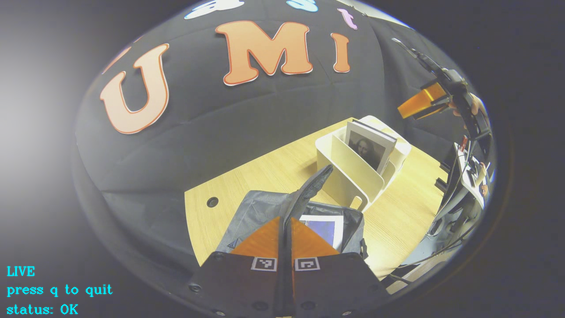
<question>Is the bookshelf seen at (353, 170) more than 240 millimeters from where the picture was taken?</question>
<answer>Yes</answer>
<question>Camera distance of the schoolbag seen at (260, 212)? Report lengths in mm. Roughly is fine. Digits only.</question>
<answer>435</answer>
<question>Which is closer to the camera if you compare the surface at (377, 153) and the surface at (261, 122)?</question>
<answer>surface at (377, 153)</answer>
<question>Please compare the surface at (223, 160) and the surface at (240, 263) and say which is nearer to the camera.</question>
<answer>surface at (240, 263)</answer>
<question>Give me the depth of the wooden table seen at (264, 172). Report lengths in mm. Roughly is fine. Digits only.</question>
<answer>628</answer>
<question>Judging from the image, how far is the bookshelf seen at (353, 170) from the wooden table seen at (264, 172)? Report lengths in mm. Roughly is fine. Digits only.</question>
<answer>375</answer>
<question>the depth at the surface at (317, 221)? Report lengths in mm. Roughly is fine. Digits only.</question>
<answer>371</answer>
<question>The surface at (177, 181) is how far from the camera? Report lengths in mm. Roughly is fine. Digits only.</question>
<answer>512</answer>
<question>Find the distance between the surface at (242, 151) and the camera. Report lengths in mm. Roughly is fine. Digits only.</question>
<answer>617</answer>
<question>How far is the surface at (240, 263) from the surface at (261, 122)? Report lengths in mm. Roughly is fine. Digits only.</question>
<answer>574</answer>
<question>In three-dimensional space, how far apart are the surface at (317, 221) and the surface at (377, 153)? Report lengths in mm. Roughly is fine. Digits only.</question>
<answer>288</answer>
